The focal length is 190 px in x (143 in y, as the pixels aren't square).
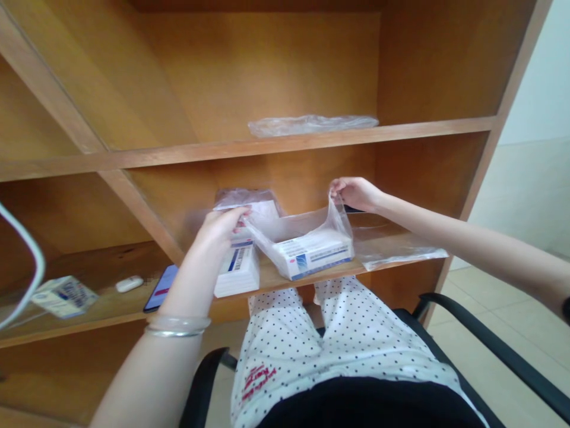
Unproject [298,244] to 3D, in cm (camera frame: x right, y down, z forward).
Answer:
(3.0, 8.4, 39.7)

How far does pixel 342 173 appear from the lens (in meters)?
0.64

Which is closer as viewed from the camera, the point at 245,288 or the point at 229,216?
the point at 229,216

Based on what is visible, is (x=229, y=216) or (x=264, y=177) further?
(x=264, y=177)

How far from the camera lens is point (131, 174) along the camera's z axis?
27.1 cm

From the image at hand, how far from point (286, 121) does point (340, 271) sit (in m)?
0.39

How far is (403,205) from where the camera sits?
274 mm

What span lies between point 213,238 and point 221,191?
0.36m

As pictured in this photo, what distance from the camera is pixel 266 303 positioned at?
0.51 m

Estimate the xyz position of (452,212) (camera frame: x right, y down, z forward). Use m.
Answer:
(0.344, -0.004, 0.352)

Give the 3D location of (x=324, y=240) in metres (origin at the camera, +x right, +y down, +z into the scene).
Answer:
(0.080, 0.070, 0.377)

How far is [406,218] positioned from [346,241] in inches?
5.54

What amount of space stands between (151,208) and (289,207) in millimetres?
439

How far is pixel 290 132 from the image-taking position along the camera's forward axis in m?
0.34

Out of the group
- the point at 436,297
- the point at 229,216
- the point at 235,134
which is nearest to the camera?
the point at 229,216

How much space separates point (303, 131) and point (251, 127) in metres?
0.09

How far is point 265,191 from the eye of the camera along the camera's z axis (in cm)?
59.0

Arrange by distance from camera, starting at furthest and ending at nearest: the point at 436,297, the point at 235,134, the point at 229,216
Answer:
the point at 235,134 → the point at 436,297 → the point at 229,216

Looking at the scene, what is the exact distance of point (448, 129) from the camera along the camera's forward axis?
24.9cm

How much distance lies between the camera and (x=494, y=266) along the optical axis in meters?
0.19

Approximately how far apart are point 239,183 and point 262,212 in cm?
17.9

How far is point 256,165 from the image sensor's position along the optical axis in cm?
60.6
